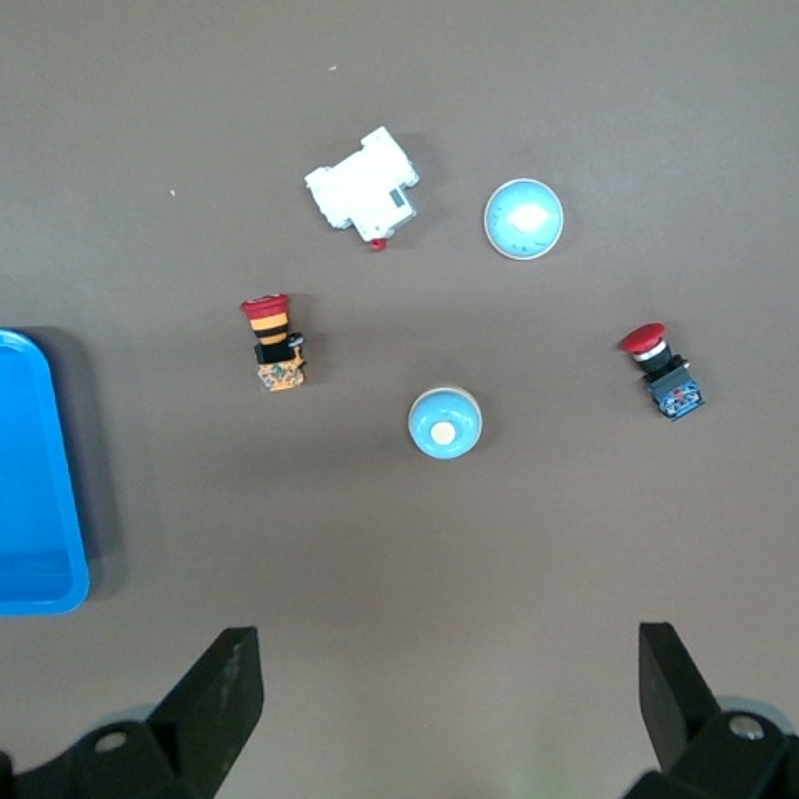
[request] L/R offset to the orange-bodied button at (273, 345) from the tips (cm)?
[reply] left 16.6 cm
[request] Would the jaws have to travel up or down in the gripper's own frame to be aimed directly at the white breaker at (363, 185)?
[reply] up
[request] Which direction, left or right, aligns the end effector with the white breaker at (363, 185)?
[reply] left
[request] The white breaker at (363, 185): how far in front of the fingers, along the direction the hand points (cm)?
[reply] 35.6 cm
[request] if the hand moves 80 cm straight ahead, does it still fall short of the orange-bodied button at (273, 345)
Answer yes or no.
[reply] no
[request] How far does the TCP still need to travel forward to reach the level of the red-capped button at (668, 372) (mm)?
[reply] 377 mm
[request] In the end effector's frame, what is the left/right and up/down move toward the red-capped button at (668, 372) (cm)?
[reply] right 16.1 cm; up 4.1 cm
